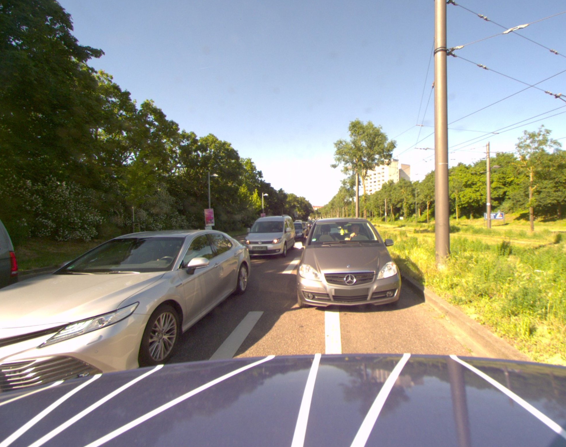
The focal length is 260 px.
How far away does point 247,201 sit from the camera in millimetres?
40915

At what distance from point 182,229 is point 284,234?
18418mm

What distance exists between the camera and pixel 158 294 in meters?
3.23

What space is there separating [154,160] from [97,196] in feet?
13.9

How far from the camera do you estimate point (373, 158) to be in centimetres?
1687

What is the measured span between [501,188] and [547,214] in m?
9.77

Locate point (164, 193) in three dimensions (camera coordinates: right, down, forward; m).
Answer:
(-10.88, -2.87, 26.72)

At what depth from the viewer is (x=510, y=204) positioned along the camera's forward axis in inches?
1359

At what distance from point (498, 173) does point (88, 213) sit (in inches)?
2444

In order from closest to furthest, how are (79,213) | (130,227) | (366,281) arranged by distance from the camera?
1. (366,281)
2. (79,213)
3. (130,227)

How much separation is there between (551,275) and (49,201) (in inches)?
850

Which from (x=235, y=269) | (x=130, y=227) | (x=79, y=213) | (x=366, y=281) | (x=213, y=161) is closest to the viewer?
(x=366, y=281)

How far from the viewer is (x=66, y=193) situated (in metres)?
17.3

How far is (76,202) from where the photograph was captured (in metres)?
17.8

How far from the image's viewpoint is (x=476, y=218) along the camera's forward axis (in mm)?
45116

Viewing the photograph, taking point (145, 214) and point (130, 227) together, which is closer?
point (130, 227)

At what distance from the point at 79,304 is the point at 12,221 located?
15.6m

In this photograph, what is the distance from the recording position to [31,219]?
1530 centimetres

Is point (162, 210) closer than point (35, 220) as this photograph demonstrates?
No

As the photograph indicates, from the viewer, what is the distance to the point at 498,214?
3448cm

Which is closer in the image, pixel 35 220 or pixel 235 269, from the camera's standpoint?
pixel 235 269

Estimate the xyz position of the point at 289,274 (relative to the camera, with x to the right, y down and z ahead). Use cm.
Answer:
(25, 158, 819)

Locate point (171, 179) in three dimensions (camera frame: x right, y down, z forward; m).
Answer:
(-11.28, -4.61, 29.39)
